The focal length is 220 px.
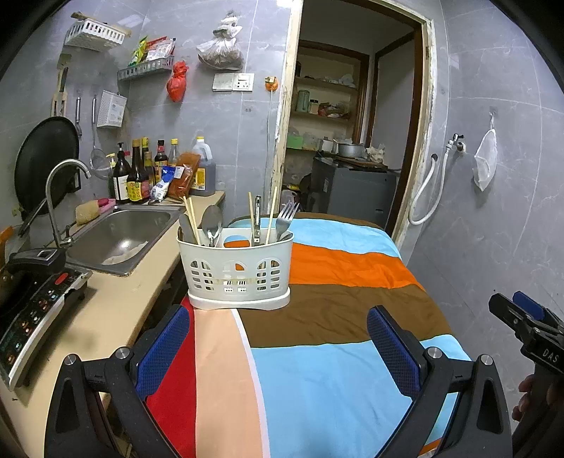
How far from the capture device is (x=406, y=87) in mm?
1046

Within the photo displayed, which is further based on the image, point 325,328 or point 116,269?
point 116,269

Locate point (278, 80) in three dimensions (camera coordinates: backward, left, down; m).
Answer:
(-0.715, 0.001, -0.686)

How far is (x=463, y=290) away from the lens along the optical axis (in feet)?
2.222

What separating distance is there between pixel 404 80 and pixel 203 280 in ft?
5.911

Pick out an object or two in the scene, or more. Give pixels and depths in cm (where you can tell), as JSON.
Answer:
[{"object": "counter", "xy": [116, 299], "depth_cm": 31.9}, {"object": "open doorway", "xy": [348, 123], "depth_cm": 193.0}, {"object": "striped cloth", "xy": [335, 369], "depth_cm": 26.4}, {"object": "induction cooker", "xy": [38, 306]}, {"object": "metal-handled utensil", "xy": [257, 221], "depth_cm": 36.1}, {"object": "steel sink", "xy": [119, 236], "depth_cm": 69.6}]

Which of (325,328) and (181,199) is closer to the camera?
(325,328)

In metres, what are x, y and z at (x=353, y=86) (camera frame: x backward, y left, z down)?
(-1.661, -0.748, -1.607)

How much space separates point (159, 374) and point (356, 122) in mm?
2328

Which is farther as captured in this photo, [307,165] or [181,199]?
[307,165]

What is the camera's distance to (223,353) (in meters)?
0.276

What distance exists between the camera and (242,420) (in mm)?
191

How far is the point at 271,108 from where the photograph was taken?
77.9 centimetres

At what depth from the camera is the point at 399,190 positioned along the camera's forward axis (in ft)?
3.458

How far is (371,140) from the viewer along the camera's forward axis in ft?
5.699

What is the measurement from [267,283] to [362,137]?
2.079 metres

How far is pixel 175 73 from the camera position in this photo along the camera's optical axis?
0.615m

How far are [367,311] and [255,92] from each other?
0.887 metres
